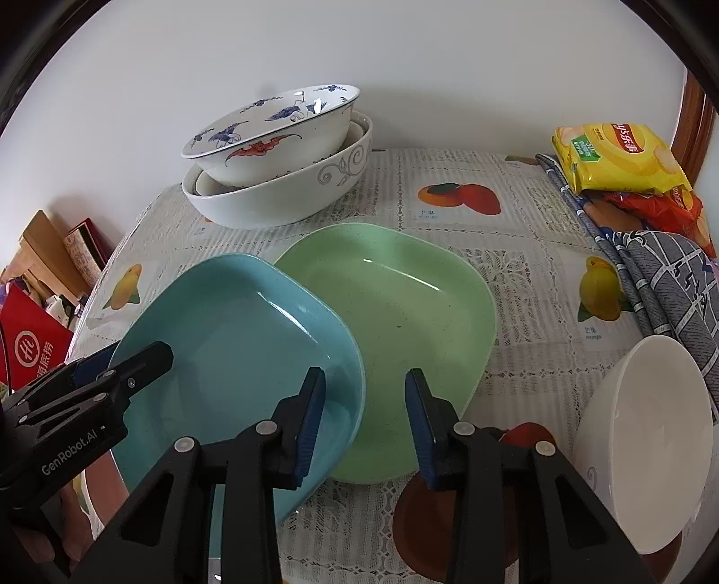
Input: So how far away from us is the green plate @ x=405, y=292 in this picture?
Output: 18.9 centimetres
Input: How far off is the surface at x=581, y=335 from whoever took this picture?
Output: 15.6 centimetres
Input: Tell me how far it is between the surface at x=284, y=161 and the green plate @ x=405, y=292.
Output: 13.7 centimetres
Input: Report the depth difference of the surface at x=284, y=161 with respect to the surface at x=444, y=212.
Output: -4.8 centimetres
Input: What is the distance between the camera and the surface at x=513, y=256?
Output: 20.0 centimetres
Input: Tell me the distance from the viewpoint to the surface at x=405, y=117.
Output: 29.5 centimetres
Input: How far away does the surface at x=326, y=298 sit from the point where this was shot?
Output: 18.9 centimetres
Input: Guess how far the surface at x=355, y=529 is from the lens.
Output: 11.3 centimetres
